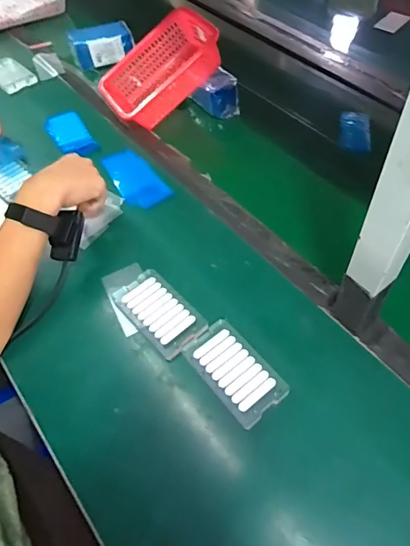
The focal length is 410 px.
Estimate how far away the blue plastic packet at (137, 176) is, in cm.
69.5
